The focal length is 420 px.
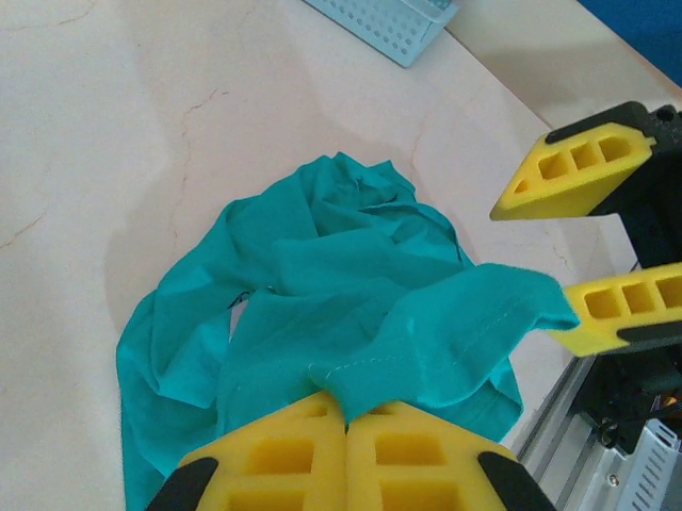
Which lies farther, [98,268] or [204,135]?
[204,135]

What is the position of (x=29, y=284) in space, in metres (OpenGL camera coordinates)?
(-0.245, -0.023, -0.326)

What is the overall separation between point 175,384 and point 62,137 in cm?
26.9

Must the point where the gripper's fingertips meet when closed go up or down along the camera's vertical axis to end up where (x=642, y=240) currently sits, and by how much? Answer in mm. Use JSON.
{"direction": "up", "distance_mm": 42}

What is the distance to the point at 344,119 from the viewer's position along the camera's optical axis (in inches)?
20.17

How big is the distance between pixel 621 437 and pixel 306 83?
52.4cm

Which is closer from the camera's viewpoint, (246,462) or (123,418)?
(246,462)

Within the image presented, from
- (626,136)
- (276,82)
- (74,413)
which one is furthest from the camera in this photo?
(276,82)

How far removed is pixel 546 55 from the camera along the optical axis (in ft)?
2.104

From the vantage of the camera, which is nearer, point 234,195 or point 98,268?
point 98,268

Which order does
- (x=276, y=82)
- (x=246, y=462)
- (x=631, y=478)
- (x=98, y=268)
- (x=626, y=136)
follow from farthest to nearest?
(x=276, y=82) → (x=631, y=478) → (x=98, y=268) → (x=626, y=136) → (x=246, y=462)

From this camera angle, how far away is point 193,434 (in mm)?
292

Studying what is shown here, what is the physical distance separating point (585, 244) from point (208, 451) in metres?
0.588

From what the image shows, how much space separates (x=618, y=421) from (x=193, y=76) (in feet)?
1.921

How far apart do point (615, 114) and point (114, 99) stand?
0.441 m

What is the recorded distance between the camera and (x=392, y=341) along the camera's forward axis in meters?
0.093

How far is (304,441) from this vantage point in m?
0.072

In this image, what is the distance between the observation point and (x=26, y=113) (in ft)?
1.279

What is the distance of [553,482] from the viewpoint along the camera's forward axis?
38.2 cm

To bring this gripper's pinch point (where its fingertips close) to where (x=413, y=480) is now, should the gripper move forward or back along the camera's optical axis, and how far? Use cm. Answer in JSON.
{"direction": "back", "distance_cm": 3.5}

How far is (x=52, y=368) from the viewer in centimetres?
30.5

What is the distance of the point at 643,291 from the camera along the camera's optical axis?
6.00 inches

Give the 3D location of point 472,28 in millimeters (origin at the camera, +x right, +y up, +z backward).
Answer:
(218, 378, -692)

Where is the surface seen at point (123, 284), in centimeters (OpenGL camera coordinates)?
(-18.2, -2.5, -34.7)

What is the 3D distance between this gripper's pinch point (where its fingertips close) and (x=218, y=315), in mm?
251

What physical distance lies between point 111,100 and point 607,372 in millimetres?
595

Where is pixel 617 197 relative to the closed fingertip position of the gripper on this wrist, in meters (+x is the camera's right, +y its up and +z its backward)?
(0.127, 0.062, -0.100)
